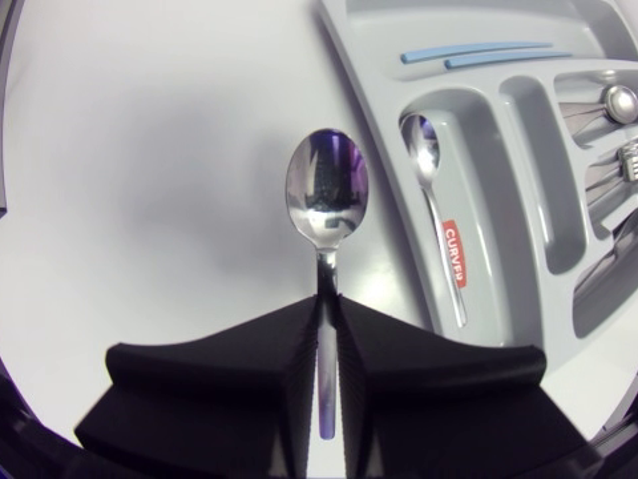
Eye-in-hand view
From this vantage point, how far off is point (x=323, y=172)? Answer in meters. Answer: 0.093 m.
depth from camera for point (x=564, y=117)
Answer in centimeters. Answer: 17.6 cm.
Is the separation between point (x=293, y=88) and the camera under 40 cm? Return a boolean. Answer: True
